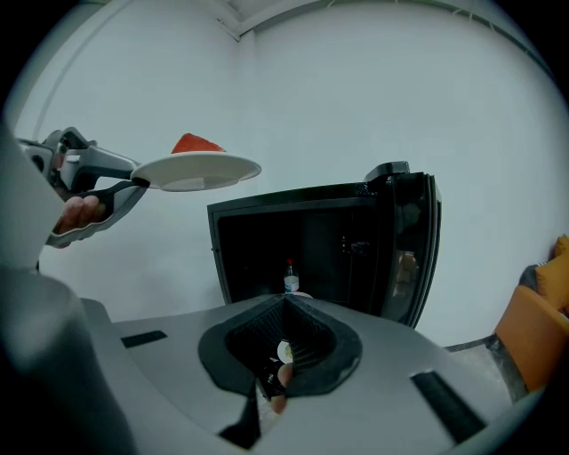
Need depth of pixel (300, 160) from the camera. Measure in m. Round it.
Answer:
About 0.59 m
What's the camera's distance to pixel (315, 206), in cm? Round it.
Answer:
About 20 cm
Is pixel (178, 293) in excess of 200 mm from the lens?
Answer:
Yes
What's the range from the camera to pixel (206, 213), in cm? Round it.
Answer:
About 58 cm
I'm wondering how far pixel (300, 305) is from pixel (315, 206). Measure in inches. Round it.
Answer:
About 6 in
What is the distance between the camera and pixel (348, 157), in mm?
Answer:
About 507 mm
